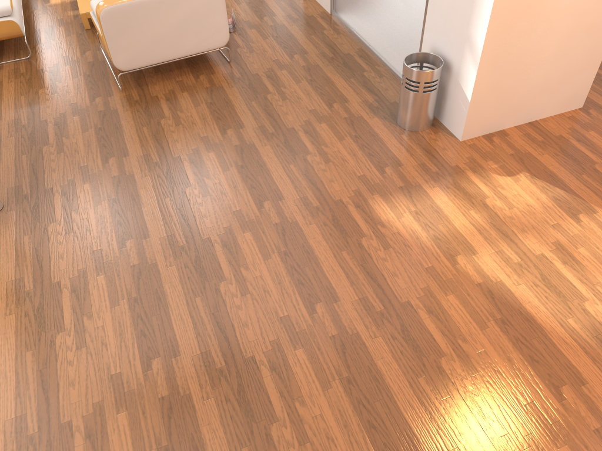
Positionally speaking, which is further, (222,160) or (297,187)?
(222,160)

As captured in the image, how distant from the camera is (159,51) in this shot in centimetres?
389

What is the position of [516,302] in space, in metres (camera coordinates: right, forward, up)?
(1.05, 2.53, -0.38)

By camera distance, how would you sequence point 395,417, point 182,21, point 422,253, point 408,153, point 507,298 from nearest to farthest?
point 395,417, point 507,298, point 422,253, point 408,153, point 182,21

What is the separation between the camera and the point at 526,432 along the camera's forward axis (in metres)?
2.09

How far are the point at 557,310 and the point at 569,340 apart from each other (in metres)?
0.16

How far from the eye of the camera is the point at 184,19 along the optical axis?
12.5ft

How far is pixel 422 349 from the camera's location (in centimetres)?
237

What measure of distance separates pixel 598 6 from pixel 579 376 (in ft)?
7.21

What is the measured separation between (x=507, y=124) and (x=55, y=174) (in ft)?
9.77

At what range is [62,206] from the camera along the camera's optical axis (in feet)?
10.2

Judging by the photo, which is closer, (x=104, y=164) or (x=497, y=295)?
(x=497, y=295)

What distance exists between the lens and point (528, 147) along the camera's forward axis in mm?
3381

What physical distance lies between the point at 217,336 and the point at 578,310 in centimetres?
172

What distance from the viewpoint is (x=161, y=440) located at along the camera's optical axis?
211cm

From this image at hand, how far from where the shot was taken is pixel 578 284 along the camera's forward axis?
2.60 metres

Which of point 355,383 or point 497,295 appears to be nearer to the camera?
point 355,383

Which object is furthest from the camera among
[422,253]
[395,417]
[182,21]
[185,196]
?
[182,21]

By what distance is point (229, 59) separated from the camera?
14.1 feet

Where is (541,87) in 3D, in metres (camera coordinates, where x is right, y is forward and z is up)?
(1.56, 3.38, 0.89)

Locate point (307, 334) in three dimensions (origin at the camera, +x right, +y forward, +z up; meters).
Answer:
(0.03, 2.44, -0.51)

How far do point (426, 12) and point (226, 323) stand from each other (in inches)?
94.2

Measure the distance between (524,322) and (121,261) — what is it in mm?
2055
